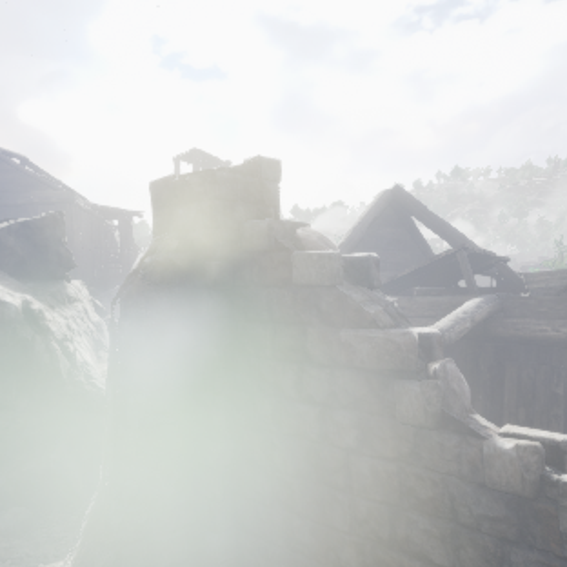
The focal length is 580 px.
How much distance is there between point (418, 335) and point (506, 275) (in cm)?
759

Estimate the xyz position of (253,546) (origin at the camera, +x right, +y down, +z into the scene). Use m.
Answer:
(-0.40, 3.06, 6.84)

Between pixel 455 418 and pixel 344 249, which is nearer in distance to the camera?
pixel 455 418

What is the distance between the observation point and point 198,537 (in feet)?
22.9

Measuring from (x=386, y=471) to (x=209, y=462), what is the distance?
2130 mm

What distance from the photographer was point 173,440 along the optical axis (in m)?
6.82

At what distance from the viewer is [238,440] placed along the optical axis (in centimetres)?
700

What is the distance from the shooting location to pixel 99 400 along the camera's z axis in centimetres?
1257

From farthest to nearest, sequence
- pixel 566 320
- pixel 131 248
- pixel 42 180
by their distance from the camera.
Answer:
pixel 131 248, pixel 42 180, pixel 566 320

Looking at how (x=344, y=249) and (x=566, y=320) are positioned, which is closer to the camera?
(x=566, y=320)

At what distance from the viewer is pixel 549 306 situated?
11.0 metres

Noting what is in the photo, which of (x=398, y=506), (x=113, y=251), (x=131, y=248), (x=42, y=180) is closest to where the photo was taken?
(x=398, y=506)

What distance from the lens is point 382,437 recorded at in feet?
19.3

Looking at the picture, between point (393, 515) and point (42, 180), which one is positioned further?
point (42, 180)

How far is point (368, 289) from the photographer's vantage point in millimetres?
6564

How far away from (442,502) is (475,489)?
334 mm

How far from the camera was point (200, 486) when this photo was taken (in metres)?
7.00

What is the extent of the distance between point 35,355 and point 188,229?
6.20 meters

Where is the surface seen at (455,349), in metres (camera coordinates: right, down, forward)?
(3.10, 1.26, 11.85)

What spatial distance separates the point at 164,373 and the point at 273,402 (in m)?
1.31

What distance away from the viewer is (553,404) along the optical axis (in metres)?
10.8

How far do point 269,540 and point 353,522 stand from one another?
118 centimetres

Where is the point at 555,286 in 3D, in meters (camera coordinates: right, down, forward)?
(4.80, 0.06, 11.82)
